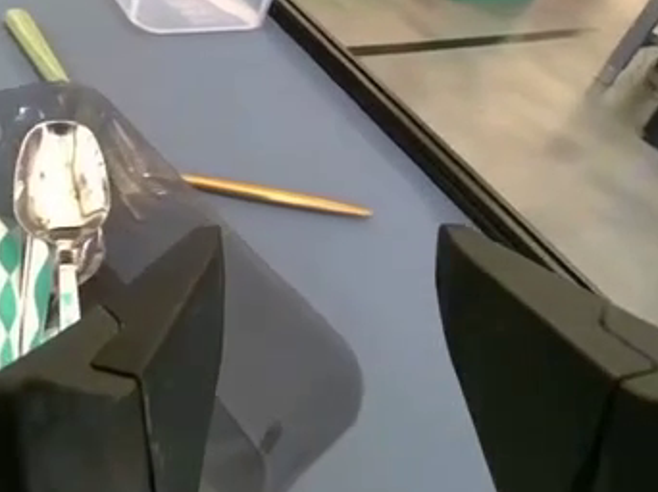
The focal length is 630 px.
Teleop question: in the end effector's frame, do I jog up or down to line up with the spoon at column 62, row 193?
It's down in the gripper's frame.
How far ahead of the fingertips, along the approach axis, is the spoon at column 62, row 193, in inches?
5.8 inches or so.
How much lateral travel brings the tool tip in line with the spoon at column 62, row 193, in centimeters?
Around 9.7 centimeters to the left.
